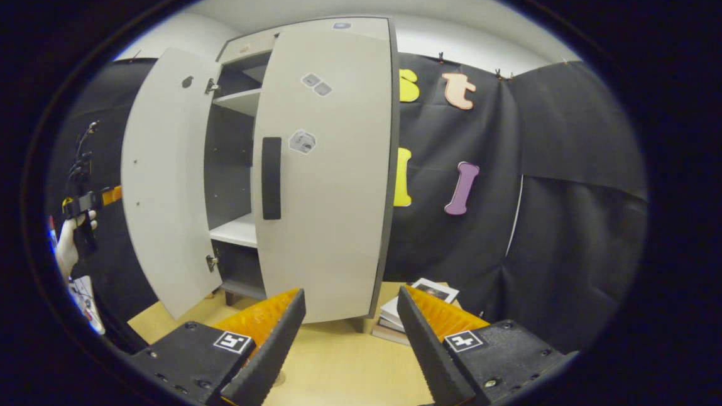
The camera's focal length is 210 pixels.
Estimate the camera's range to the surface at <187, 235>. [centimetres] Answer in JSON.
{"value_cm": 37.5}
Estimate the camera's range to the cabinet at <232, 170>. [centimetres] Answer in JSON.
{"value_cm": 57.5}
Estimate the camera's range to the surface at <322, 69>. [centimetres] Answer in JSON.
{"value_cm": 29.9}
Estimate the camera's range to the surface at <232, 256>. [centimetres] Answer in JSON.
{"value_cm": 58.7}
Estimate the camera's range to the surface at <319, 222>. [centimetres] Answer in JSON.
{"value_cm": 37.5}
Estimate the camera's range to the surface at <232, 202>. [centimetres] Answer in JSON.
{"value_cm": 59.7}
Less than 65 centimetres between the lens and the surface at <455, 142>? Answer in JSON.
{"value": false}
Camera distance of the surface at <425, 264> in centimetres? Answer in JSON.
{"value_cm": 100.7}
